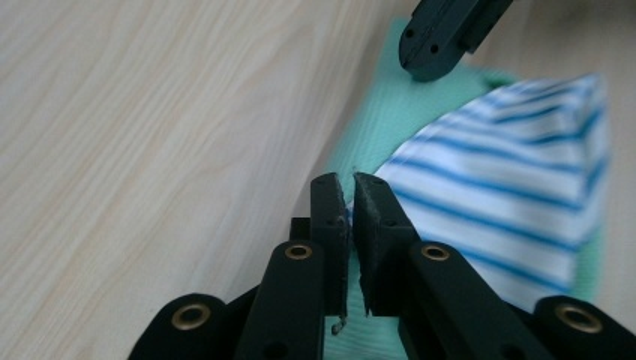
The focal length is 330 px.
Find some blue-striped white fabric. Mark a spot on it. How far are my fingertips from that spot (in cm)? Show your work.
Where the fingertips would meet: pixel (345, 201), depth ≈ 11.4 cm
Blue-striped white fabric: pixel (495, 176), depth ≈ 15.8 cm
Forward = object depth - fingertip depth = 15.8 - 11.4 = 4.4 cm
Right of the fingertips ≈ 7.7 cm
Down from the fingertips ≈ -0.9 cm
Total distance = sqrt(forward^2 + right^2 + down^2) = sqrt(4.4^2 + 7.7^2 + (-0.9)^2) = 8.9 cm
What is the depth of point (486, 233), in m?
0.147
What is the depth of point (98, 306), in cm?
14.9
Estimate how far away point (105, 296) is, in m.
0.150
